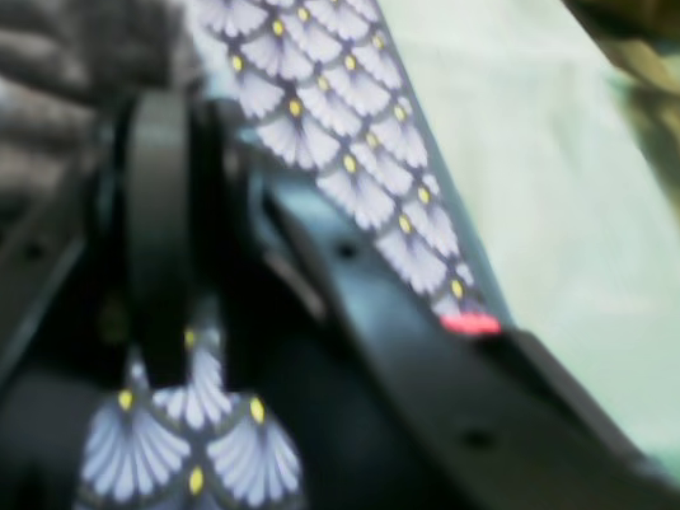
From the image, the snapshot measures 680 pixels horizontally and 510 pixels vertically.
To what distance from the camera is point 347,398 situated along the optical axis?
0.235 feet

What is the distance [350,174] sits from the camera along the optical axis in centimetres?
27.7

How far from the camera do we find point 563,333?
32.0 centimetres

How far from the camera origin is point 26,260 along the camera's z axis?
3.01 inches

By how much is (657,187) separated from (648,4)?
0.618ft

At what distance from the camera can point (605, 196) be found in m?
0.400

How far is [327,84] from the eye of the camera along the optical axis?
0.297m

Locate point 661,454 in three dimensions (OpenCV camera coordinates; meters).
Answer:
(0.126, 0.080, 0.322)

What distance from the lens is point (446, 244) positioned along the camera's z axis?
294mm

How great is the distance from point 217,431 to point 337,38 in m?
0.195

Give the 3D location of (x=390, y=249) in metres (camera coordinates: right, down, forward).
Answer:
(0.017, -0.002, 0.271)

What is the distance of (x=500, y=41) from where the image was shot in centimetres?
42.1

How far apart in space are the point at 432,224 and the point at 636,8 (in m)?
0.359

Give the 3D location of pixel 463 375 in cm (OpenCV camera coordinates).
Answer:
(1.1, 1.1, 6.8)

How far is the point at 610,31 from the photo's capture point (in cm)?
53.9
